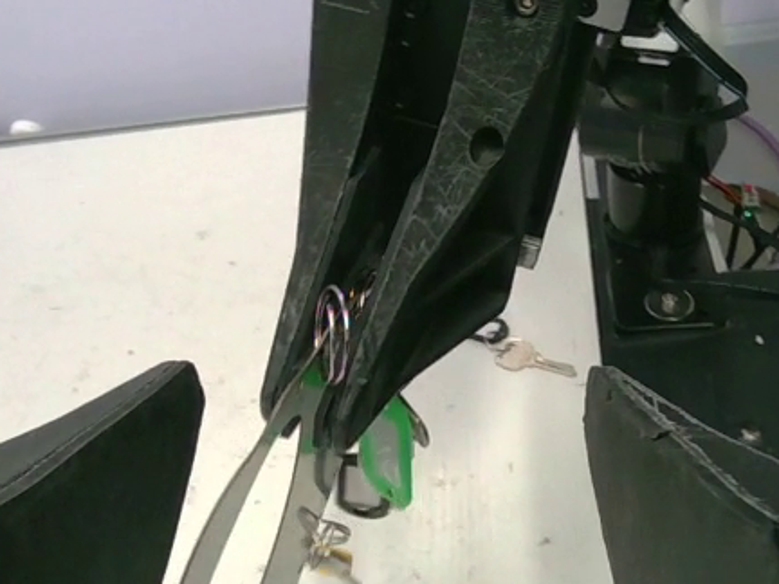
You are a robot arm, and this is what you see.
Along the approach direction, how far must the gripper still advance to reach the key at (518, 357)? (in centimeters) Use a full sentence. The forward offset of the key at (518, 357) from the gripper's fingertips along the gripper's axis is 20.7 cm.
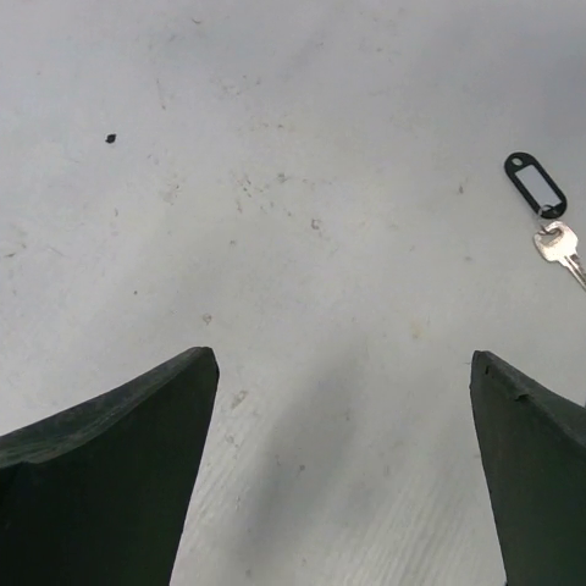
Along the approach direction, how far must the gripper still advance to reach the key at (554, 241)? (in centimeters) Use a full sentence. The forward offset of the key at (554, 241) from the gripper's fingertips along the gripper's axis is 14.2 cm.
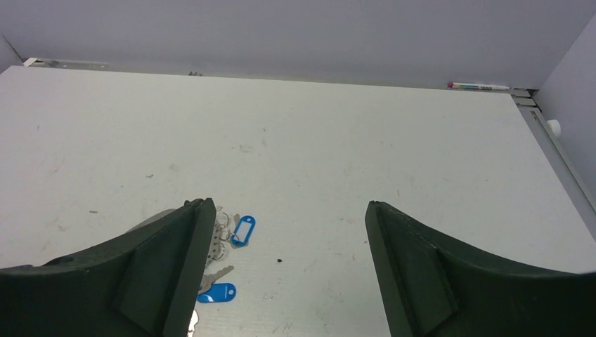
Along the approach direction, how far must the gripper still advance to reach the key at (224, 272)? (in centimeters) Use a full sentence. The forward offset of the key at (224, 272) from the gripper's fingertips along the gripper's axis is 6.6 cm.
